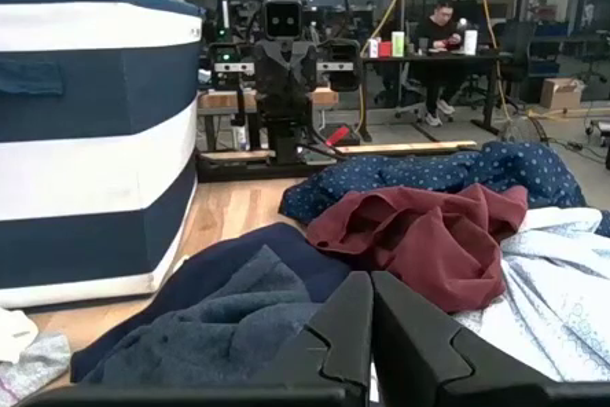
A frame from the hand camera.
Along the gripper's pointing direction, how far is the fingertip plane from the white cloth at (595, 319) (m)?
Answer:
About 0.124 m
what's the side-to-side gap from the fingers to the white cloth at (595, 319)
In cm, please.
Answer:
Right by 13.7 cm
